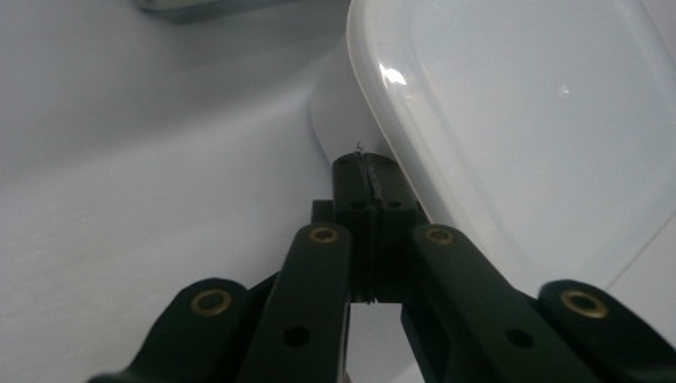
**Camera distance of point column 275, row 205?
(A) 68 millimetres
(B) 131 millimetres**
(B)

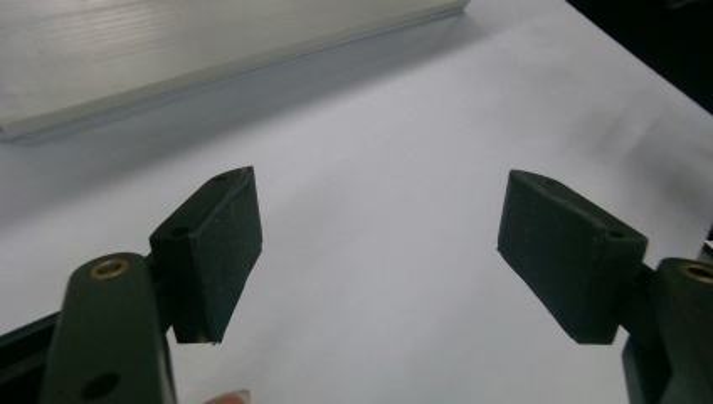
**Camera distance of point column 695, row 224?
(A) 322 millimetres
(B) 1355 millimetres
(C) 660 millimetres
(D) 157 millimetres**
(A)

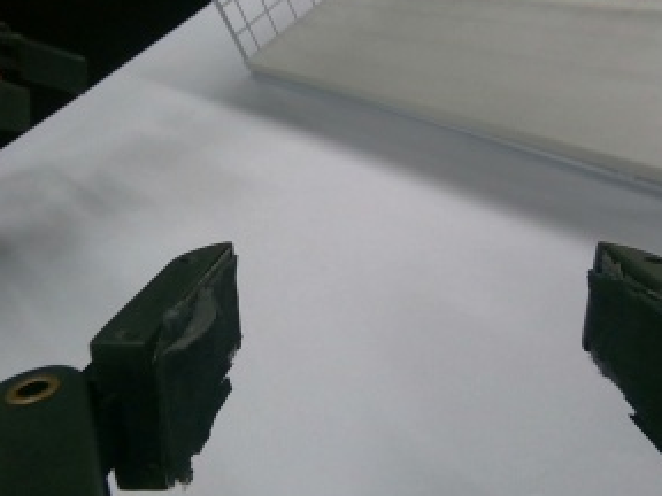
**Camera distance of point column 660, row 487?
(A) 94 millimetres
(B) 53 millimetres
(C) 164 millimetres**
(C)

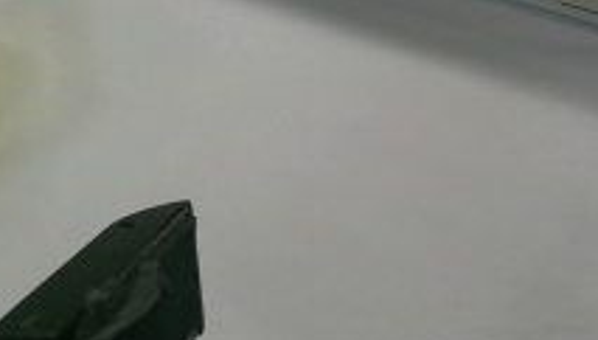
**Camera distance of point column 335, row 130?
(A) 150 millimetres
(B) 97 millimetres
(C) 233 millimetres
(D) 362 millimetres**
(C)

